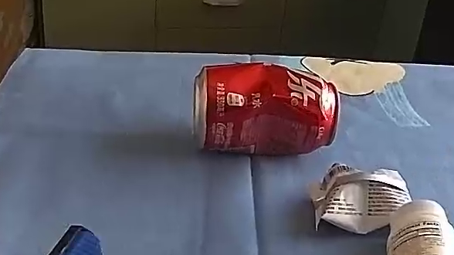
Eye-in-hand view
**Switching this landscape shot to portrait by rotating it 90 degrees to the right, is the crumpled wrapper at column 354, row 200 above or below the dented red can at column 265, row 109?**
below

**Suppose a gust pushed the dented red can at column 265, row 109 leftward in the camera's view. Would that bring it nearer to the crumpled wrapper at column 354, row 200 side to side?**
no

